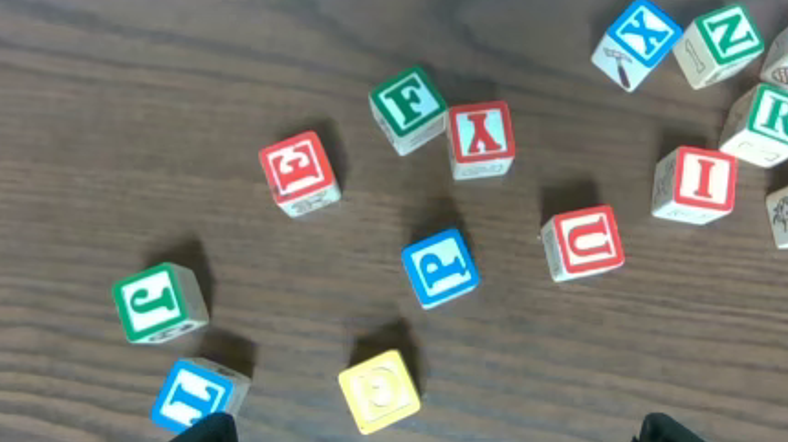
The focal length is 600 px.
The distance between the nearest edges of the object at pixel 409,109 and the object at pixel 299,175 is 3.1 centimeters.
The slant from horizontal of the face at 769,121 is 2°.
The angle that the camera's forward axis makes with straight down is 12°.
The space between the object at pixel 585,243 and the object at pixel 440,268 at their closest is 3.9 centimeters.
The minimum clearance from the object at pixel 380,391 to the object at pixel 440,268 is 2.5 centimeters.
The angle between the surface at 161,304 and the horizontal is 1°.
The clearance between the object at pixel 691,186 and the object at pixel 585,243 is 2.9 centimeters.
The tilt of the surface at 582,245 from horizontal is 1°.
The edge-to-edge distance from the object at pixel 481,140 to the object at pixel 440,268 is 3.3 centimeters.
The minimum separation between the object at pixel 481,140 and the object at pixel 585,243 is 3.4 centimeters.
